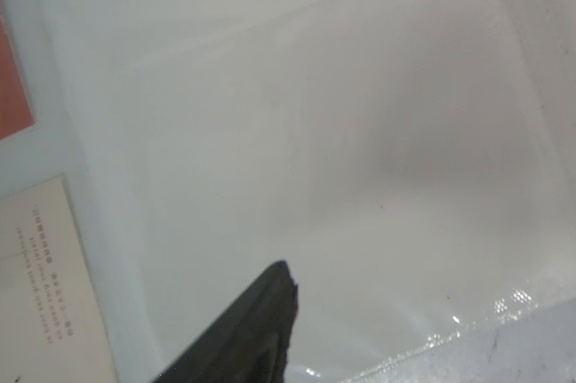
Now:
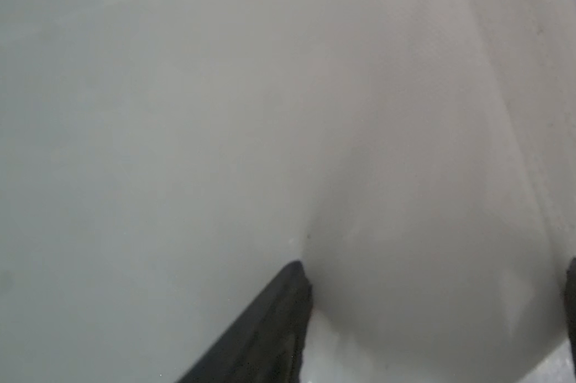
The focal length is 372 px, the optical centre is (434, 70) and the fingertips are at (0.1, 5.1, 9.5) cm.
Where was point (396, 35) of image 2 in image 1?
[457, 55]
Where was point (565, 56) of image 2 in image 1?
out of view
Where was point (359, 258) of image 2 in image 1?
[420, 224]
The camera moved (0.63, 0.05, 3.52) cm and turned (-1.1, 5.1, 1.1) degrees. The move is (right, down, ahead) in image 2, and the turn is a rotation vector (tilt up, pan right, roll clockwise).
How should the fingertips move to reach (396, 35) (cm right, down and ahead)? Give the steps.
Match in image 1: (457, 55)
Lens distortion: small
With the camera's turn undone = (457, 55) rotated by (1.1, -5.1, -1.1) degrees = (424, 48)
Disparity in x = 424 - 396 = 28 px
Pixels from centre = 424 - 434 = -10 px
Depth = (focal length * move right - pixels from centre * move ahead) / disparity = (372 * 0.63 - (-10) * 3.52) / 28 = (234.36 - (-35.2)) / 28 = 269.56 / 28 = 9.6 cm
Right of the camera = (x - centre x) * depth / focal length = (396 - 434) * 9.6 / 372 = -1.0 cm
Down from the camera = (y - centre y) * depth / focal length = (35 - 70) * 9.6 / 372 = -0.9 cm
From the fingertips = (right, down, depth) - fingertips = (-1.0, -0.9, 9.6) - (0.1, 5.1, 9.5) = (-1.1, -6.0, 0.1) cm
Between the fingers? no
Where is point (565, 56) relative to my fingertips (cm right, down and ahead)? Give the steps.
Match in image 1: out of view, so can't triangulate
Depth ≈ 10.4 cm
Right of the camera = (x - centre x) * depth / focal length = (565 - 434) * 10.4 / 372 = 3.7 cm
Down from the camera = (y - centre y) * depth / focal length = (56 - 70) * 10.4 / 372 = -0.4 cm
From the fingertips = (right, down, depth) - fingertips = (3.7, -0.4, 10.4) - (0.1, 5.1, 9.5) = (3.6, -5.5, 0.9) cm
Between the fingers? no
